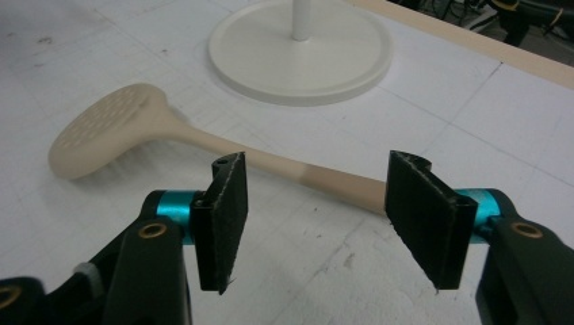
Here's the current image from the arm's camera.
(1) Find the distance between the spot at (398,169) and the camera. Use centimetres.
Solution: 9.9 centimetres.
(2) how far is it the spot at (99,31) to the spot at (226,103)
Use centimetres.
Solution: I get 23.0 centimetres.
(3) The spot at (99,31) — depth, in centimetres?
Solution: Maybe 37.2 centimetres.
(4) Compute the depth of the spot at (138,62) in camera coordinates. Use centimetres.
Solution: 32.8 centimetres, roughly.
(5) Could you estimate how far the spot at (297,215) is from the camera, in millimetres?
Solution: The spot at (297,215) sits about 209 millimetres away.
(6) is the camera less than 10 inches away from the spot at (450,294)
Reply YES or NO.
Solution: YES
